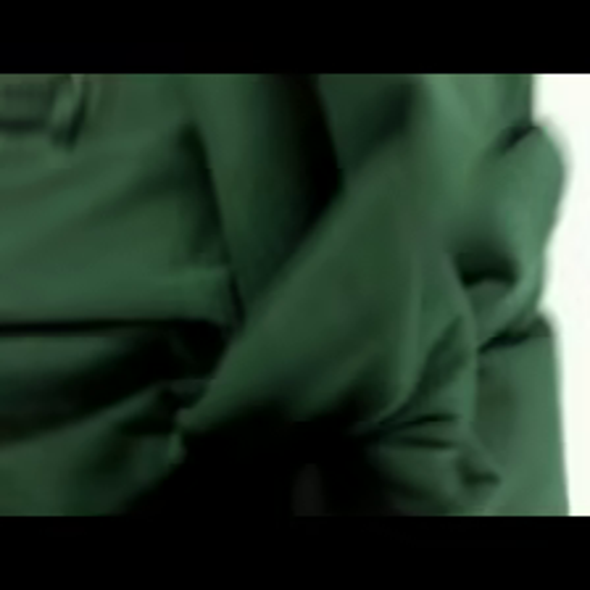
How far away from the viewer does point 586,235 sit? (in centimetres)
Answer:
20.4cm
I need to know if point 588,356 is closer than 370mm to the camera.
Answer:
Yes
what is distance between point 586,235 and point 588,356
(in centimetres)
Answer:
4.1cm
